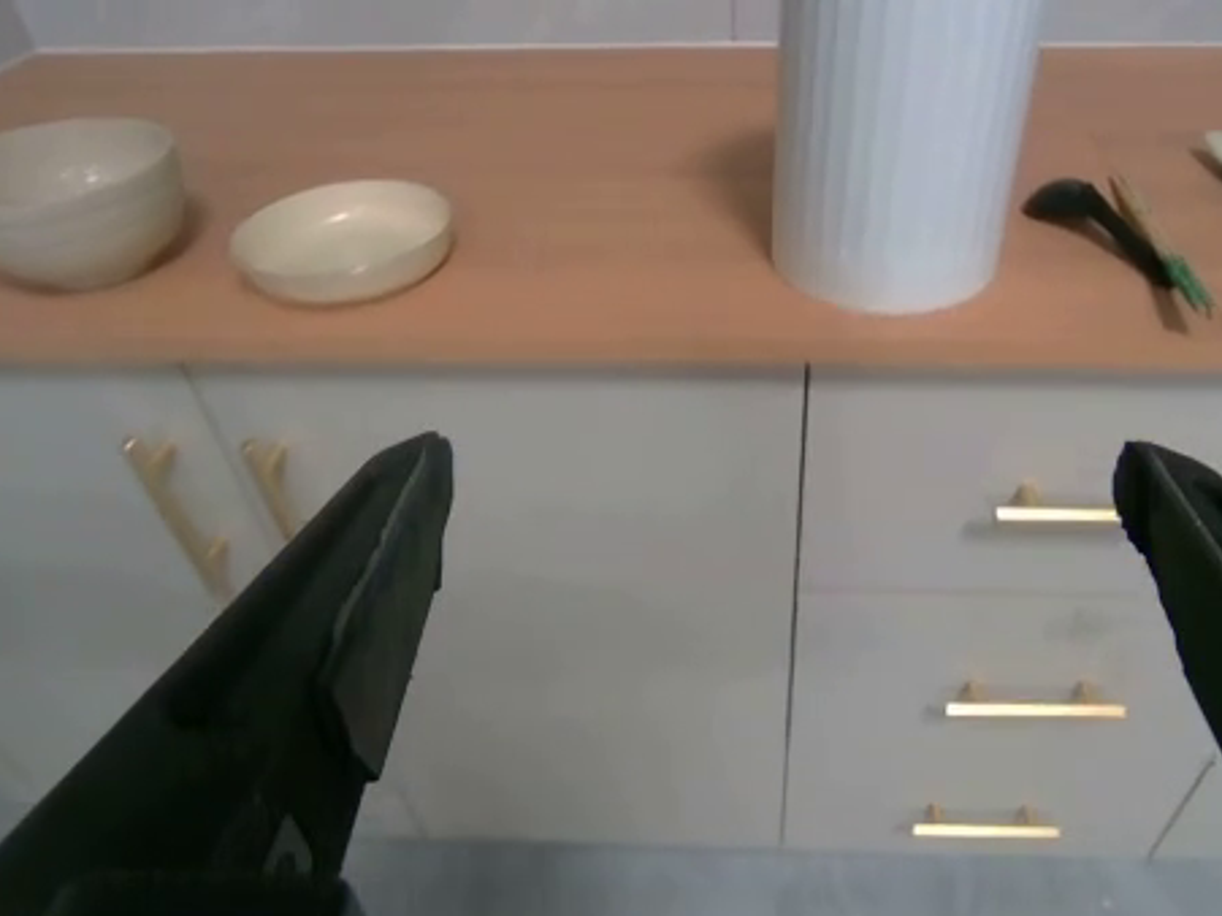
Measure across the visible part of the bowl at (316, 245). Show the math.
Actual span: about 13.4 cm
Edges: (231, 255), (452, 230)
Apparent span = sqrt((452 - 231)^2 + (255 - 230)^2) = 222 px
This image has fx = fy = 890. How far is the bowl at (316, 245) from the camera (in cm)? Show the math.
Depth = focal length * actual span / apparent span = 890 * 13.4 / 222 = 53.7 cm
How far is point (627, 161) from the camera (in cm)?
67.2
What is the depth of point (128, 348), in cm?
48.8
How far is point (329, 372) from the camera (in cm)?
51.6
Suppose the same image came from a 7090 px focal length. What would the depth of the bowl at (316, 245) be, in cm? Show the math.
Depth = focal length * actual span / apparent span = 7090 * 13.4 / 222 = 428.0 cm
